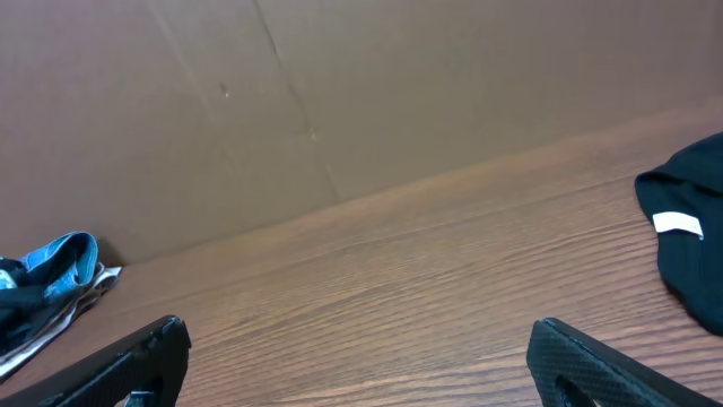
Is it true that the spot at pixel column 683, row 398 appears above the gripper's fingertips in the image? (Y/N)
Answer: N
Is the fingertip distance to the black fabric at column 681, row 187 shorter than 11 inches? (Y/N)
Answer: N
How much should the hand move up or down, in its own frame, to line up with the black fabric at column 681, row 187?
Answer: 69 millimetres down
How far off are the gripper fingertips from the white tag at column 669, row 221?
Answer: 387 millimetres
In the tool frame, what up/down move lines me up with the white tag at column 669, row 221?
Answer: 88 millimetres down
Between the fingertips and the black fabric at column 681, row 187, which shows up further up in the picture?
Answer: the black fabric at column 681, row 187
